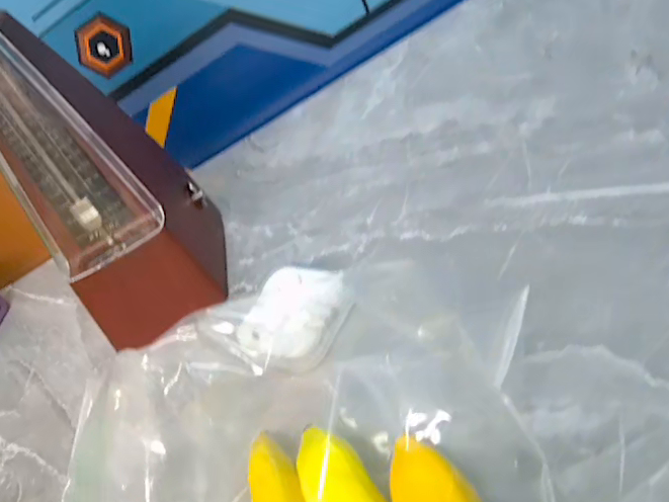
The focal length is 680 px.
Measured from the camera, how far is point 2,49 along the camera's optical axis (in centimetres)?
37.3

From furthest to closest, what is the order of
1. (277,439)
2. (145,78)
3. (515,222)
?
(145,78) > (515,222) > (277,439)

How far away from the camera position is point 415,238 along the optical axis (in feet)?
1.354

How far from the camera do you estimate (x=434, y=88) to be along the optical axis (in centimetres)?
49.9

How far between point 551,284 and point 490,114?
0.138 m

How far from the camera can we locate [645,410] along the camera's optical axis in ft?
0.952

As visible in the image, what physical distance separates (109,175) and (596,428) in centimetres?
29.3

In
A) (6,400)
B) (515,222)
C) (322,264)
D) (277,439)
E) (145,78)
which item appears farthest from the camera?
(145,78)

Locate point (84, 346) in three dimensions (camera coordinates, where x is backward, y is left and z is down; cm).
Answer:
(-49.2, 19.1, 6.7)

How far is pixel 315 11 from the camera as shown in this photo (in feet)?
1.898

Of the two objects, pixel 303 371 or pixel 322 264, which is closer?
pixel 303 371

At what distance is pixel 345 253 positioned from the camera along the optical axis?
16.95 inches

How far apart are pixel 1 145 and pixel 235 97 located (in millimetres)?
241

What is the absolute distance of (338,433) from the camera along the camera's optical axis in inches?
13.49

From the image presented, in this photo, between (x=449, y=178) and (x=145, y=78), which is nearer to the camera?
(x=449, y=178)

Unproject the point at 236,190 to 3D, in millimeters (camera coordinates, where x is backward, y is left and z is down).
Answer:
(-534, 79, -42)

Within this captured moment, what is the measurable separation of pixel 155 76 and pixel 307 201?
0.191 metres

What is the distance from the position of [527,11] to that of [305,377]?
28.4 cm

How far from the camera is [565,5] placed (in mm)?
493

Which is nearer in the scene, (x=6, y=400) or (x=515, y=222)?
(x=515, y=222)

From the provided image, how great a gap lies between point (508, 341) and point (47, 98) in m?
0.279

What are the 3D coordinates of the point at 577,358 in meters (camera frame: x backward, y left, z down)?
(-0.318, -0.104, 0.046)

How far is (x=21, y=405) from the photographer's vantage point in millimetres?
480
